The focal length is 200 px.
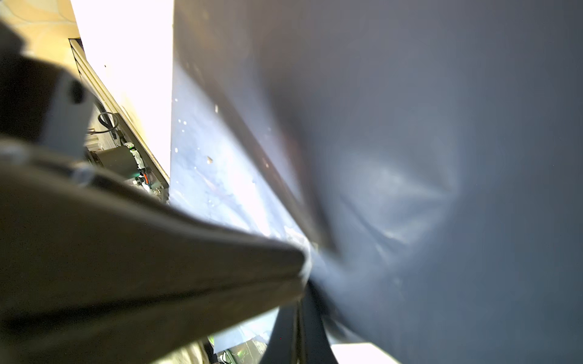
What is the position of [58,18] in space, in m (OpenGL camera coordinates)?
(-0.509, 0.323, -0.440)

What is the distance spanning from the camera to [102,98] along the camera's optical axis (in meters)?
0.435

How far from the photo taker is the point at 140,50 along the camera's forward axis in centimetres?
24.0

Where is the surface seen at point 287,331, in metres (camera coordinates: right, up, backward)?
(-0.002, -0.046, -0.066)

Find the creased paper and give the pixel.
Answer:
(441, 157)

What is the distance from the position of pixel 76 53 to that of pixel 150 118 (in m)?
0.357

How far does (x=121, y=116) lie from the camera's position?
413 mm

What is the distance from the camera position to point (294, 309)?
7.7 centimetres

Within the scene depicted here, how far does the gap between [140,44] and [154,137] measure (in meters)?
0.143

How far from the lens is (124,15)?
0.235 m

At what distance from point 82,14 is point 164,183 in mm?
296

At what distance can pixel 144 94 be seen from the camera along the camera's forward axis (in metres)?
0.291

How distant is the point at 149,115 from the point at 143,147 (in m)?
0.113

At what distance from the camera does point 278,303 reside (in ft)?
0.259

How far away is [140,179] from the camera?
0.428m
